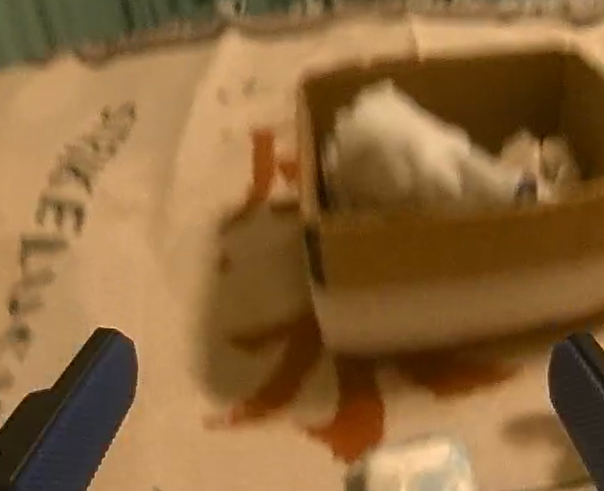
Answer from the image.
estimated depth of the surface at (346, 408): 29.5cm
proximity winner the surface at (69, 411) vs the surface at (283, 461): the surface at (69, 411)
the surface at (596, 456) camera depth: 8.2cm
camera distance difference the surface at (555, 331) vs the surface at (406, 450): 4.9cm
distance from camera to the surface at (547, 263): 25.9cm
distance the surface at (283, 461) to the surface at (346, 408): 4.8cm
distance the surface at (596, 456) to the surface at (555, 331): 24.1cm
